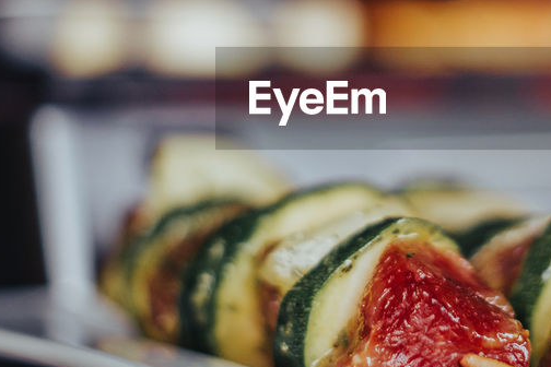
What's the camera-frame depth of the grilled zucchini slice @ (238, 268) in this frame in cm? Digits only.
34.9
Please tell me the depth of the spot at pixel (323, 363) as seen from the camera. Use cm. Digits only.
31.0
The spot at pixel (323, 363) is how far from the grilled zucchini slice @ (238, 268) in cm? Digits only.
4.7
